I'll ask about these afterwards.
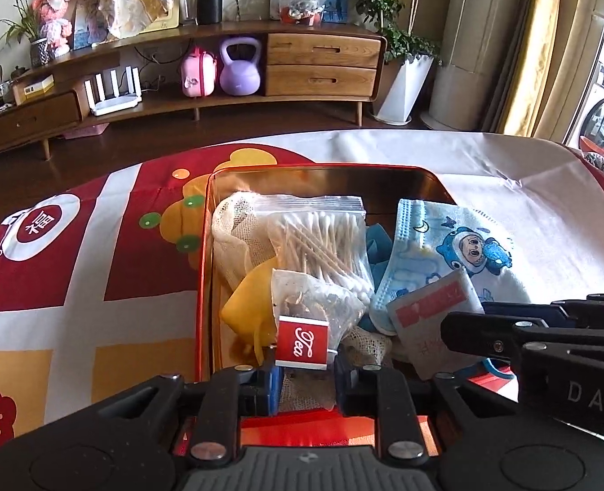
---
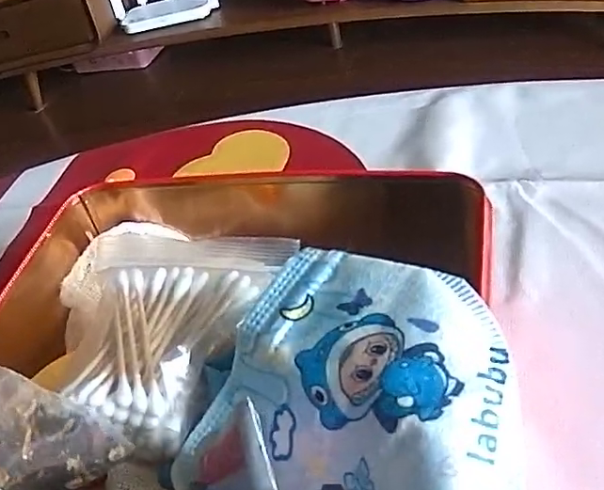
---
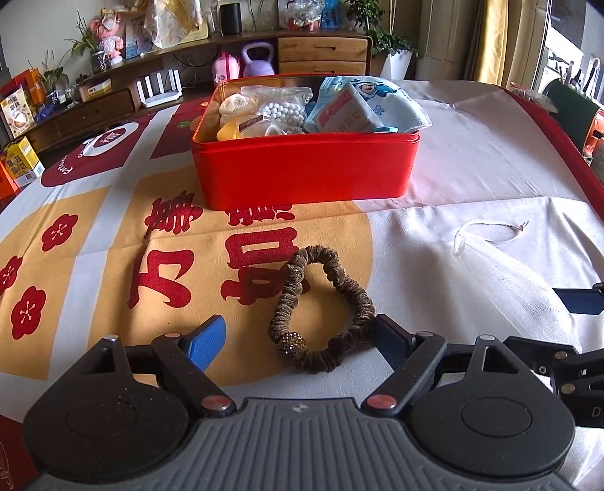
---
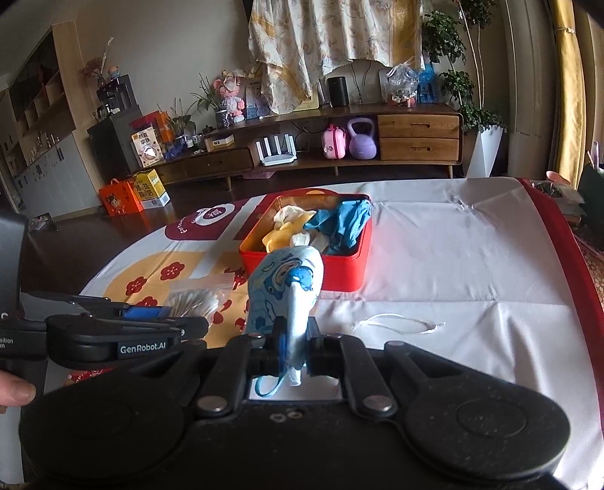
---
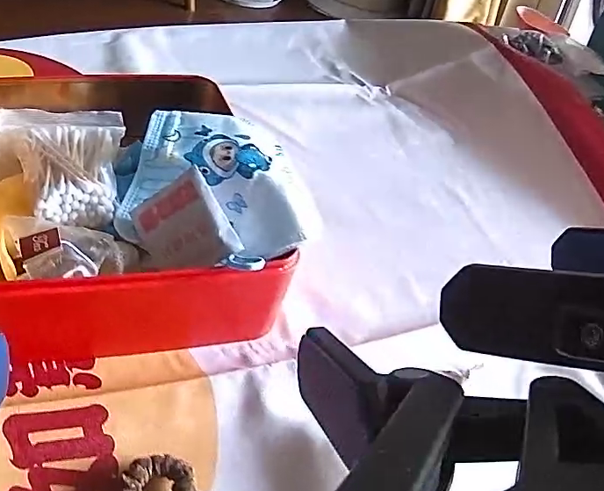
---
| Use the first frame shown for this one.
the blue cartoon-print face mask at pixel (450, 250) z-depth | 175 mm |
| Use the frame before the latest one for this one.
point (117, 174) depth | 2117 mm |
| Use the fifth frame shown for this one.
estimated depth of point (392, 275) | 436 mm |
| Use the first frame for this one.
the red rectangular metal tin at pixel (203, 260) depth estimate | 174 mm |
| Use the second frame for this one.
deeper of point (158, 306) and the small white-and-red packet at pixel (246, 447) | point (158, 306) |
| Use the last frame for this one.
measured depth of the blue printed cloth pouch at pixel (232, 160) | 350 mm |
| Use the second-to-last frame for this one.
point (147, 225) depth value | 1876 mm |
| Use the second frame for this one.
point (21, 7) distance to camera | 1508 mm |
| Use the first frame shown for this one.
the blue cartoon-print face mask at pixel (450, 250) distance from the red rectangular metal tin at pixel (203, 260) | 135 mm |
